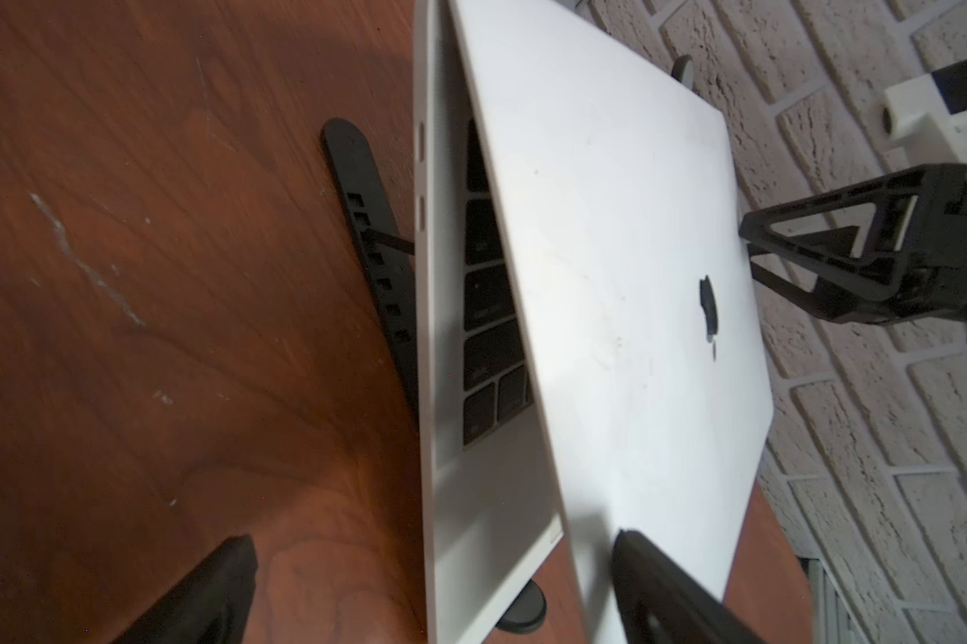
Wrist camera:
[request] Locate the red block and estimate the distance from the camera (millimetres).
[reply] Red block not visible.
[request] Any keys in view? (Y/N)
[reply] Y.
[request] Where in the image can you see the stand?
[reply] <369, 227>
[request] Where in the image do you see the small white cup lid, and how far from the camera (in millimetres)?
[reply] Not in frame.
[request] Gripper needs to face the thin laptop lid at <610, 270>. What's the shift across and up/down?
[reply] Right: 51 mm / up: 50 mm.
